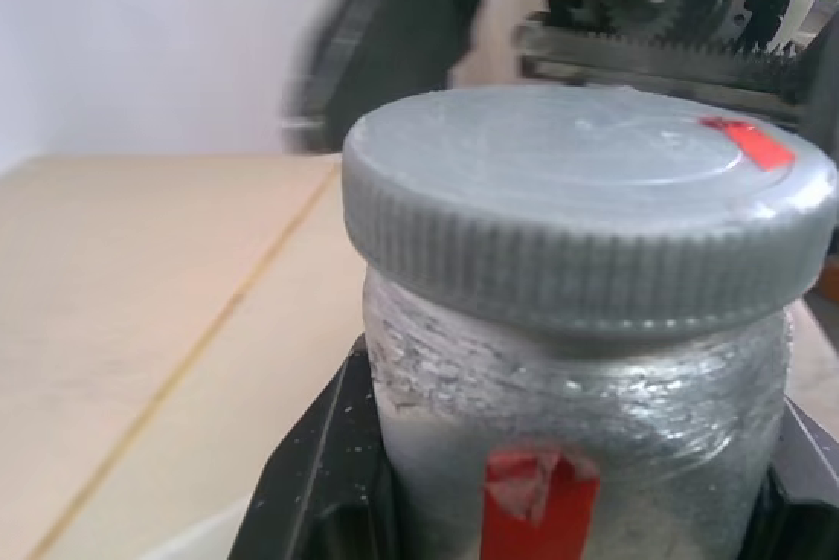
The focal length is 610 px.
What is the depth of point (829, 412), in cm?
28.3
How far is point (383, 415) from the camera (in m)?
0.07
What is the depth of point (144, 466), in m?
0.29
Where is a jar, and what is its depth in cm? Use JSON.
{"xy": [588, 255], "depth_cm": 4.9}
